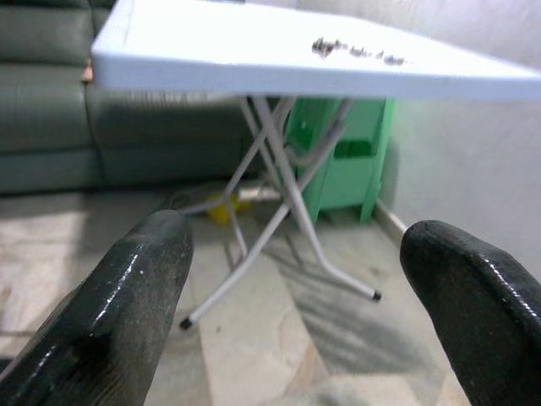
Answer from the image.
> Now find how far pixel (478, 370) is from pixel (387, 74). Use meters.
Around 0.522 m, point to point.
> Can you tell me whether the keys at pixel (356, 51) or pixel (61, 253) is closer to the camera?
The keys at pixel (356, 51) is nearer.
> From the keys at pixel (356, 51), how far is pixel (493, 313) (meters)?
My estimate is 0.618 m.
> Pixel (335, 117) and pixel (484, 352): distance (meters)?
Roughly 0.784 m in a straight line.
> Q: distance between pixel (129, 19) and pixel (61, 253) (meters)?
About 0.793 m.
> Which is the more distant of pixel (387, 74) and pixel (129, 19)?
Looks like pixel (129, 19).
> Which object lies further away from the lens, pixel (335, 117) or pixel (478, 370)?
Pixel (335, 117) is the farther one.
